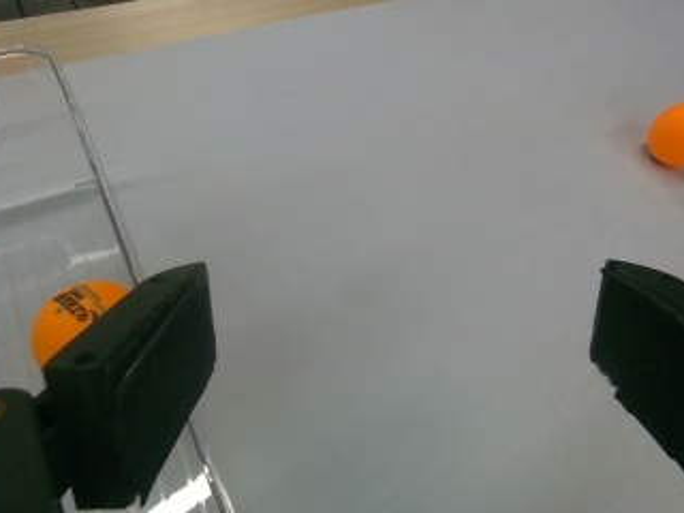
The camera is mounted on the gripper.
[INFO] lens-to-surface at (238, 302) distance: 21.7 centimetres
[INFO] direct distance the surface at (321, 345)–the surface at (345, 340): 1.1 centimetres
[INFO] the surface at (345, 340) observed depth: 21.1 centimetres
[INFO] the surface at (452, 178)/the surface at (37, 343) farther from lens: The surface at (452, 178)
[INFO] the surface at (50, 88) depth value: 28.5 centimetres
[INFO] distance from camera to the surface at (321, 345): 20.9 centimetres
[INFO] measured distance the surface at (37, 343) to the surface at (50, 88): 19.3 centimetres
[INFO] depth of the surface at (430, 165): 28.0 centimetres
